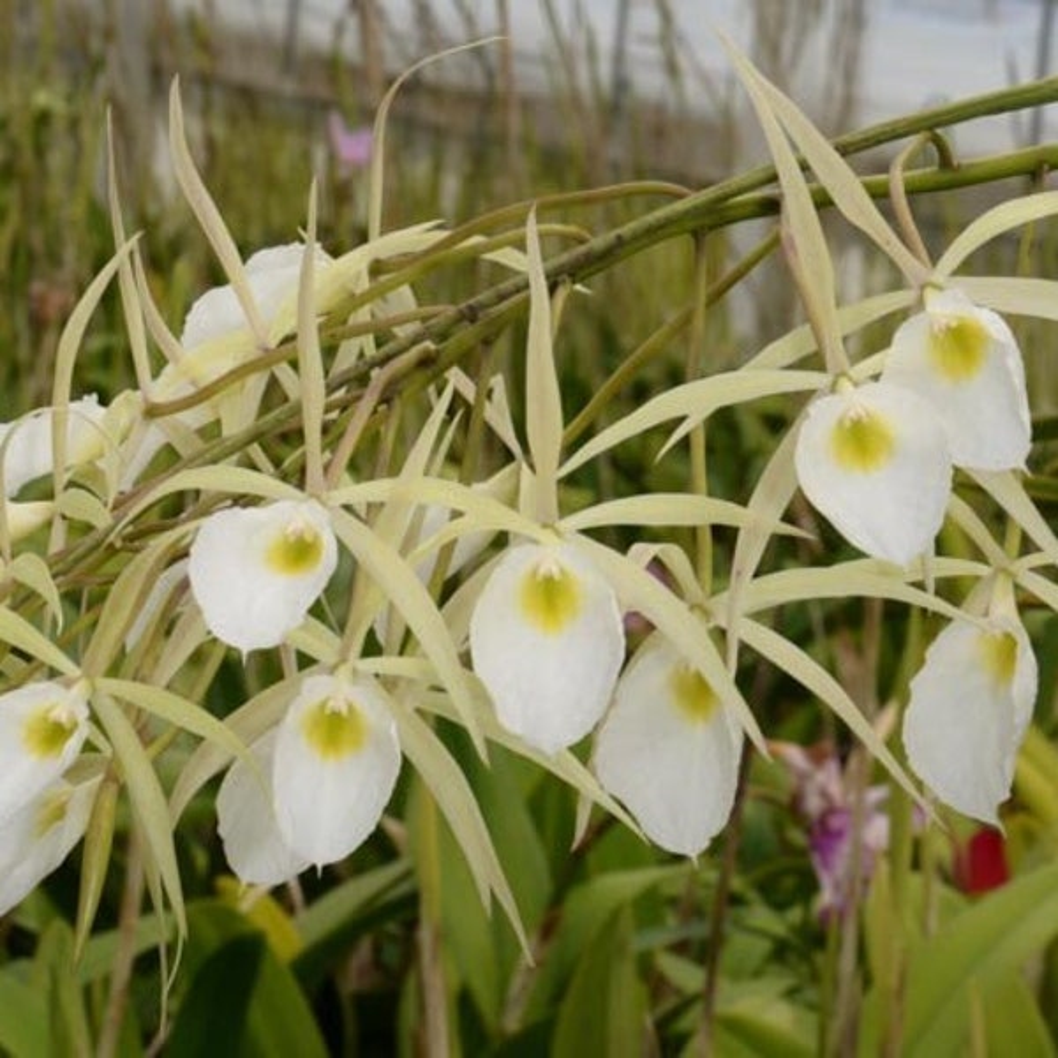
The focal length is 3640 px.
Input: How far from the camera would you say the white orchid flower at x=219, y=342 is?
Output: 76.8 cm
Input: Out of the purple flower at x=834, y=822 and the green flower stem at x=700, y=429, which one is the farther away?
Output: the purple flower
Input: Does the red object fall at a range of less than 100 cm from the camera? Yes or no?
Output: no
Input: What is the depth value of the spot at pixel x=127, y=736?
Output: 71.1 cm
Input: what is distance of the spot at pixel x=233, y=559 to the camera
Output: 66.9 cm
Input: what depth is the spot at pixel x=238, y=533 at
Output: 67.5 cm
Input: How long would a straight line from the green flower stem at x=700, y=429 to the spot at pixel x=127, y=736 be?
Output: 12.7 cm
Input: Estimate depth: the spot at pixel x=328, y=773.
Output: 68.6 cm
